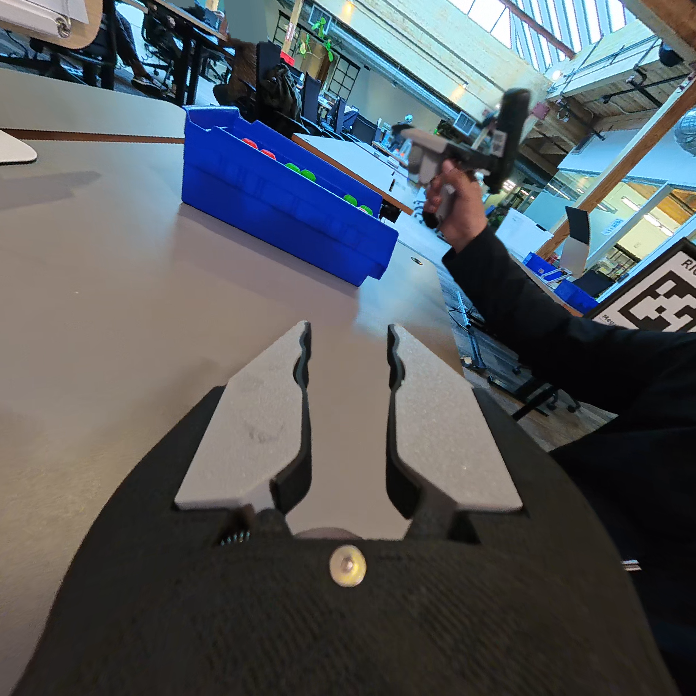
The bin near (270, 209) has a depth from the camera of 40 cm.
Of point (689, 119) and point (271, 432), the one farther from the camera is point (689, 119).
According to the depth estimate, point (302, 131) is 197 cm from the camera.
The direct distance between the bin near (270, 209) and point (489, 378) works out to 235 cm.
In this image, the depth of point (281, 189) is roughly 38 cm.
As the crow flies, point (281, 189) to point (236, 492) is 39 cm.
